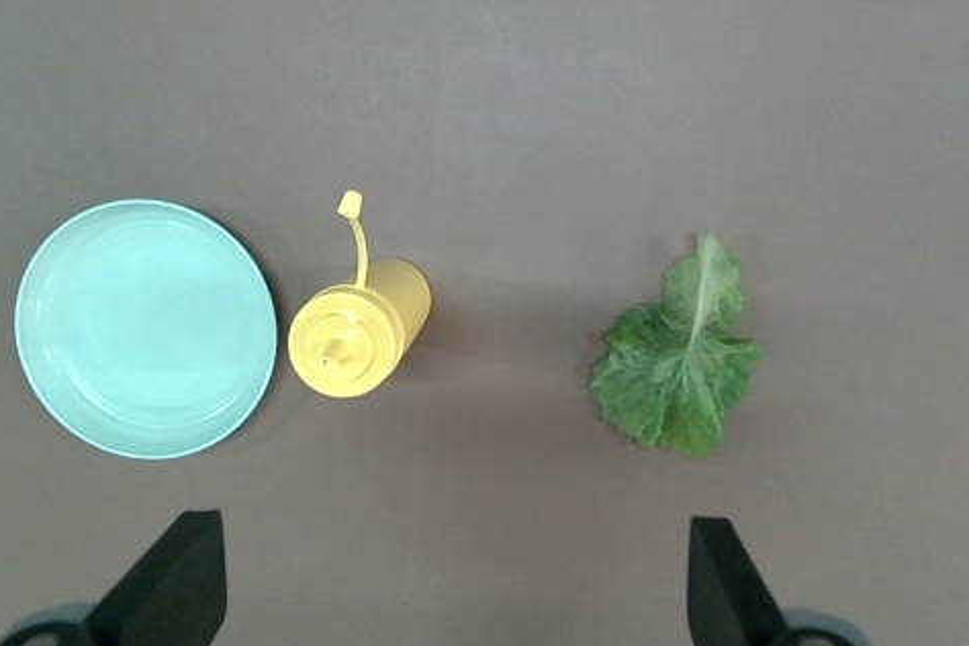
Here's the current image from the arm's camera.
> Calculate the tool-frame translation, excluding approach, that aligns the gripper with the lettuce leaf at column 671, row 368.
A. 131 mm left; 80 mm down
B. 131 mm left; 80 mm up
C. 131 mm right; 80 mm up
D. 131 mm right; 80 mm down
D.
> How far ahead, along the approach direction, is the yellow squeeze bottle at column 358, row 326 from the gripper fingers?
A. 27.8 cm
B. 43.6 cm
A.
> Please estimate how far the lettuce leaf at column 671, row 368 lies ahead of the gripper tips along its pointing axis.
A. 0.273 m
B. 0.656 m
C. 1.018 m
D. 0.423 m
D.
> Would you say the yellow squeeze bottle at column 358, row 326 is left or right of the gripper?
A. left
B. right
A.
